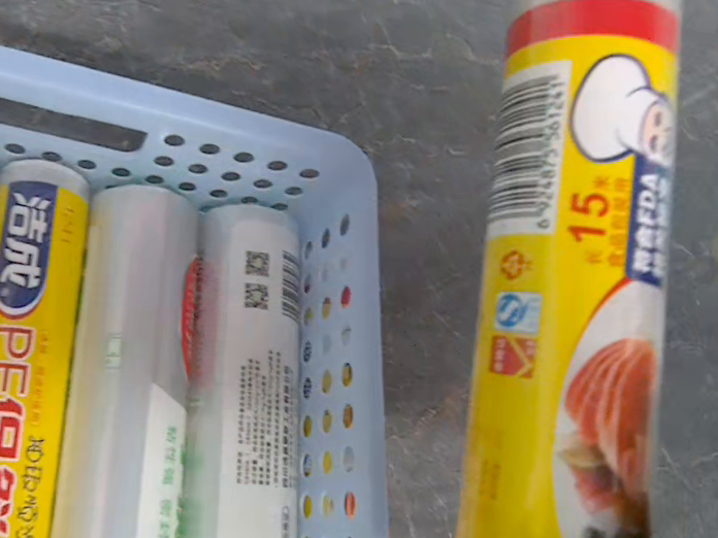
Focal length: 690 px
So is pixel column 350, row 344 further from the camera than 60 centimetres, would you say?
No

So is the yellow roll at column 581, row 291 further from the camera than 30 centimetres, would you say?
No

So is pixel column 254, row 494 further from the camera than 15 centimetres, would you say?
Yes

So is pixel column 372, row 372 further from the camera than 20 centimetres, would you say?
Yes

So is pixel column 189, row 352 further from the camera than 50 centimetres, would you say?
No

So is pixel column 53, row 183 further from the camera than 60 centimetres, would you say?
No

